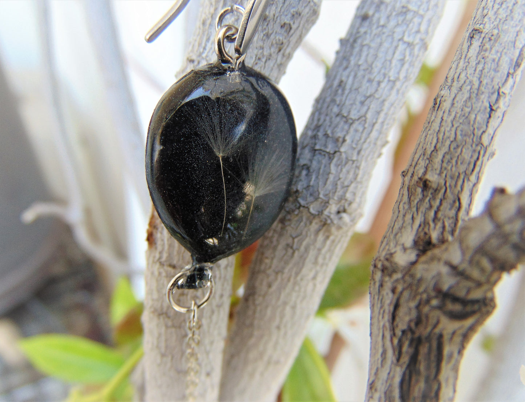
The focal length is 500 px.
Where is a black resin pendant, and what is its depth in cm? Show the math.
Position in the image: (220, 159)
Edge pixels: (207, 261), (231, 69)
Span in the image = √((231 - 207)² + (261 - 69)²) = 193 px
Actual span ≈ 2.4 cm
Distance = focal length · actual span / span in the image = 500 · 2.4 / 193 = 6.2 cm
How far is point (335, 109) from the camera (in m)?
0.071
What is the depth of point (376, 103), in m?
0.070
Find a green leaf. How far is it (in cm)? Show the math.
Position in the image: (72, 358)
Edge pixels: (20, 346), (119, 367)
Span in the image = √((119 - 20)² + (367 - 346)²) = 101 px
Actual span ≈ 2.6 cm
Distance = focal length · actual span / span in the image = 500 · 2.6 / 101 = 12.9 cm
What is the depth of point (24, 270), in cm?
17.7
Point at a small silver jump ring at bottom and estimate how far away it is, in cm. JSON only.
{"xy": [196, 304], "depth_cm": 7.4}
